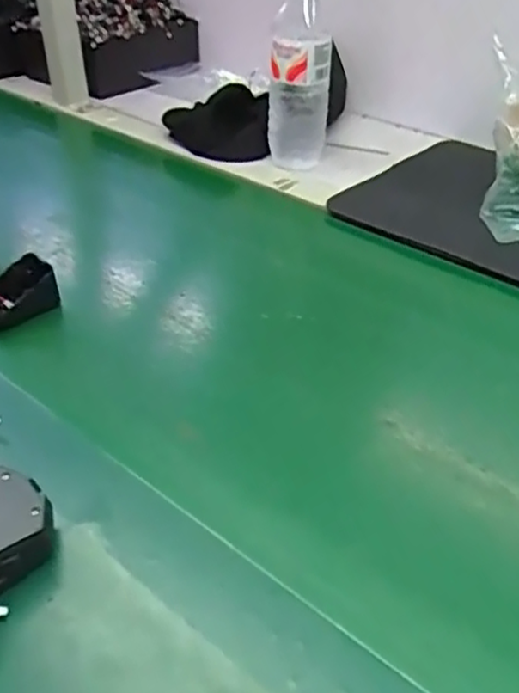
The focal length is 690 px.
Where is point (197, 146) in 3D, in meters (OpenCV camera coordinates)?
(-0.082, -0.263, 0.902)

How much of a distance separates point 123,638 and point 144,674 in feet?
0.079

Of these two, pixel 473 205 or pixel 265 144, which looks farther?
pixel 265 144

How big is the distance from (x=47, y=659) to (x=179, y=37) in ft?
3.622

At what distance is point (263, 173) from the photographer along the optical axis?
0.852 metres

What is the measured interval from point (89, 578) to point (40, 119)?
0.823 metres

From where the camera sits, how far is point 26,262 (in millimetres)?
593

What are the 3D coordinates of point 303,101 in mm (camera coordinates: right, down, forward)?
(52, -290, 805)

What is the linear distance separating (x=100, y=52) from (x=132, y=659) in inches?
38.84

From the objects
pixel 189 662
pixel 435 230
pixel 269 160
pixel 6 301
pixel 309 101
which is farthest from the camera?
pixel 269 160

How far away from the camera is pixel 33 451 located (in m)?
0.485

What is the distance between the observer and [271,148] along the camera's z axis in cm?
90.1

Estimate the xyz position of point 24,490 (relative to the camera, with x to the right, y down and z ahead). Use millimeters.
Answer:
(-133, 81, 399)

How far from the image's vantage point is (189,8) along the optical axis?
4.310ft

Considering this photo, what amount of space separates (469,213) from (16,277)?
1.592 ft

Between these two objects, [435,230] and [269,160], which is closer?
[435,230]

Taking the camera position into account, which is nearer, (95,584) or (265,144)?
(95,584)

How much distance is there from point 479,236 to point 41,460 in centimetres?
49.4

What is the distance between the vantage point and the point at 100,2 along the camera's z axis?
1.139 metres

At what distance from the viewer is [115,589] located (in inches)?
15.63

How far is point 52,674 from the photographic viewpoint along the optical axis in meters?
0.360

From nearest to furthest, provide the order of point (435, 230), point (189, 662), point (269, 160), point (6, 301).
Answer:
point (189, 662), point (6, 301), point (435, 230), point (269, 160)

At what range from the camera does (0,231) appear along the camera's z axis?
4.070 feet
